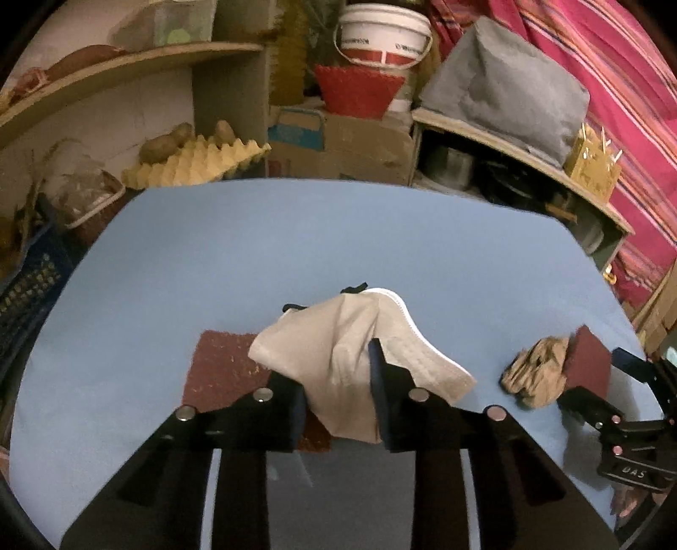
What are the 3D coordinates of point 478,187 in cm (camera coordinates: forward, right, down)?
(69.5, 43.5, -28.3)

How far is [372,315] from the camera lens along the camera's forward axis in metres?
0.128

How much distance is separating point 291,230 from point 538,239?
0.327m

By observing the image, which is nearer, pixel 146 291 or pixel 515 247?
pixel 146 291

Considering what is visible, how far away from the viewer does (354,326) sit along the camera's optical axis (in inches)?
4.68

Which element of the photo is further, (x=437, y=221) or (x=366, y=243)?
(x=437, y=221)

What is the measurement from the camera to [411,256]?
0.227 metres

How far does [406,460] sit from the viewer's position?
0.371 feet

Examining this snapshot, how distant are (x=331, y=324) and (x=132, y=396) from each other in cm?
14.1

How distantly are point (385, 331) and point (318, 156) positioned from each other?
0.547 metres

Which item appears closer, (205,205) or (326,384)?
(326,384)

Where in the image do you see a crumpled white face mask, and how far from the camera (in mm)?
(360, 355), 113 mm

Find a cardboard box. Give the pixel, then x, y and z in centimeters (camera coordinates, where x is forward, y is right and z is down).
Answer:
[347,140], at (52.3, 1.9, -30.6)

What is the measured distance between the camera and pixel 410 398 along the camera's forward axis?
75mm

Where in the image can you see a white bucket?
(383, 33)

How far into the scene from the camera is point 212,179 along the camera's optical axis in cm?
43.1

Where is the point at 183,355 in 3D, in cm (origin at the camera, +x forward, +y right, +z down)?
(14.3, -10.1, 5.1)

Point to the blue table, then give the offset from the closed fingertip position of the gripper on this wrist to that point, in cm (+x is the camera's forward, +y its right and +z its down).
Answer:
(295, 236), offset (10.0, -3.8, -7.2)

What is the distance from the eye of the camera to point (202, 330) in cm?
15.8

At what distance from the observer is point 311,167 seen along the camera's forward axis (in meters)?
0.595

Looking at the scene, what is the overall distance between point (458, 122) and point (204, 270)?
2.361ft
